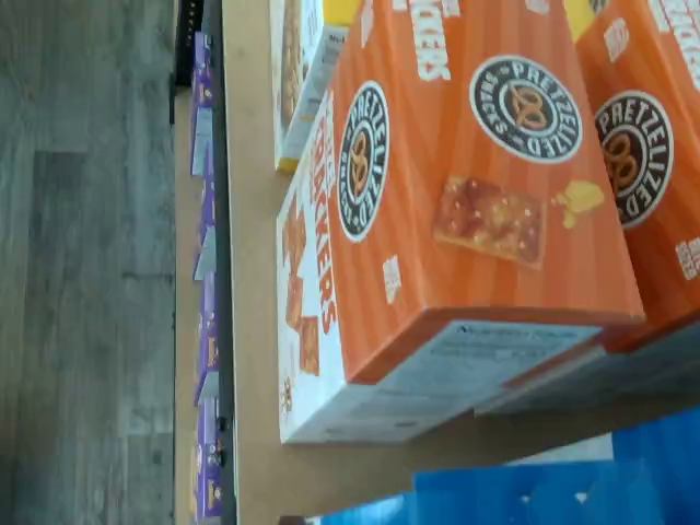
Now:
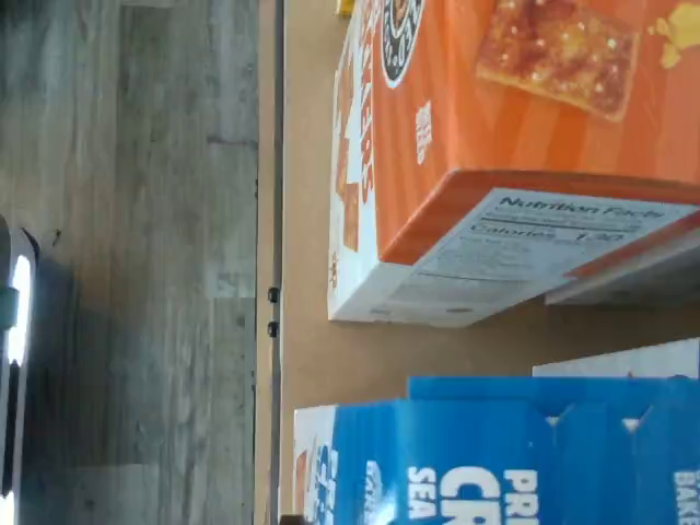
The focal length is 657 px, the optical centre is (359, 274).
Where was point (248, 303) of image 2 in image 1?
[165, 439]
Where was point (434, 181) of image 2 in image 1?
[406, 315]
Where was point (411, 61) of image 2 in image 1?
[375, 224]
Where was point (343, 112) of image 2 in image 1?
[293, 254]
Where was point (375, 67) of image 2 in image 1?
[333, 222]
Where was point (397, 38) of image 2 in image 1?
[357, 204]
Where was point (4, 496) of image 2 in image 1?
out of view
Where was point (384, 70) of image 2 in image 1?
[343, 226]
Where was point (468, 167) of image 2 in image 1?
[435, 306]
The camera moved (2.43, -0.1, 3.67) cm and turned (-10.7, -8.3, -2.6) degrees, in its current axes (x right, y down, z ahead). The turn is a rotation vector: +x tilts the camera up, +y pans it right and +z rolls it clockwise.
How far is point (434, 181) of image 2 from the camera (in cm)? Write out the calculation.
Same point in image 1: (406, 315)
Lens distortion: small
Corrected for the turn = (406, 315) rotated by (10.7, 8.3, 2.6) degrees = (505, 196)
Shift in x = 505 - 434 = 71 px
Pixels from centre = 505 - 359 = 146 px
Depth = (focal length · move right - pixels from centre · move ahead) / shift = (657 · 2.43 - 146 · 3.67) / 71 = (1596.51 - 535.82) / 71 = 1060.69 / 71 = 14.9 cm
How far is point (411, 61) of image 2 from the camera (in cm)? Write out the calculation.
Same point in image 1: (375, 224)
Lens distortion: small
Corrected for the turn = (375, 224) rotated by (10.7, 8.3, 2.6) degrees = (479, 99)
Shift in x = 479 - 411 = 68 px
Pixels from centre = 479 - 359 = 120 px
Depth = (focal length · move right - pixels from centre · move ahead) / shift = (657 · 2.43 - 120 · 3.67) / 68 = (1596.51 - 440.4) / 68 = 1156.11 / 68 = 17.0 cm
